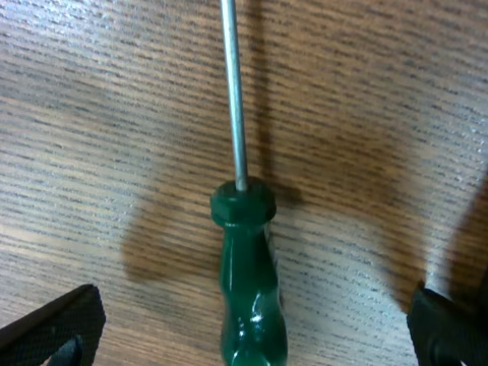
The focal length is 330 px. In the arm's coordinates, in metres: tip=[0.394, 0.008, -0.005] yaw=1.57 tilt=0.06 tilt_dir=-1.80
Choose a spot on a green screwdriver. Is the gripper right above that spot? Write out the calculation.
Green screwdriver: pixel (244, 207)
Where the gripper would land: (255, 302)
Offset right in the picture ≈ -0.003 m
Offset up in the picture ≈ 0.033 m
Picture right, in the arm's axes = (cos(yaw), sin(yaw)) = (cos(1.57), sin(1.57)) = (0.001, 1.000)
Picture up, in the arm's axes = (-sin(yaw), cos(yaw)) = (-1.000, 0.001)
Move = offset right × picture right + offset up × picture up = -0.003 × (0.001, 1.000) + 0.033 × (-1.000, 0.001) = (-0.033, -0.003) m
New position = tip + move = (0.394, 0.008) + (-0.033, -0.003) = (0.361, 0.005) m
Distance to move = √((-0.033)² + (-0.003)²) = 0.033 m
Lined up (within 0.02 m)? 0.033 ≥ 0.02, so no
